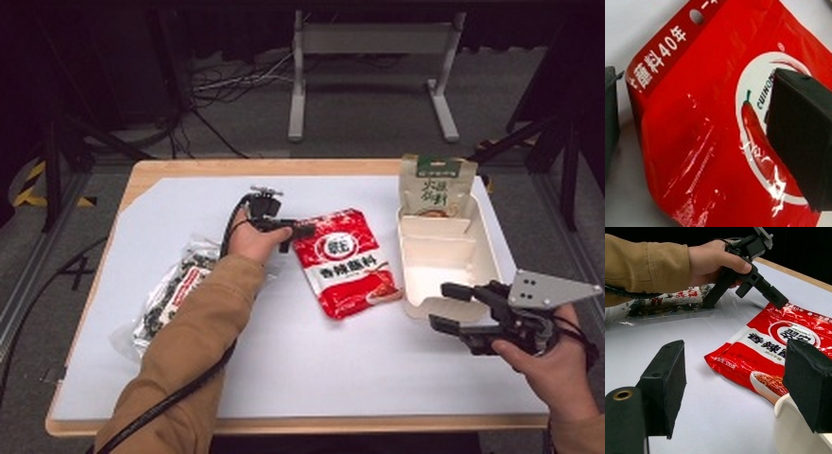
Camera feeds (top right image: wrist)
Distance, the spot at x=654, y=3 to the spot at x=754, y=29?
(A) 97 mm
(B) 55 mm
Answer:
(B)
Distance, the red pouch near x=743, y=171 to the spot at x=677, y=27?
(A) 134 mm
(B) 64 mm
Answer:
(B)
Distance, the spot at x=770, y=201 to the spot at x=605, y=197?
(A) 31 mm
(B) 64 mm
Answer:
(B)
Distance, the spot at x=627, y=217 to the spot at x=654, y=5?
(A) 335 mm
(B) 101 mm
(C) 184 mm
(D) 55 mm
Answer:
(B)
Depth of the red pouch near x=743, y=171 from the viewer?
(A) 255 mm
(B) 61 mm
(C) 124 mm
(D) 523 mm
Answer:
(C)
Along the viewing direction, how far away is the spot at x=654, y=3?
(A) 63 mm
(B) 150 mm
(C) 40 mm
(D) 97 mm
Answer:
(B)
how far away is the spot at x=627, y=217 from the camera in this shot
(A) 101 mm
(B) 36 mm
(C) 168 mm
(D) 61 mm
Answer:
(A)
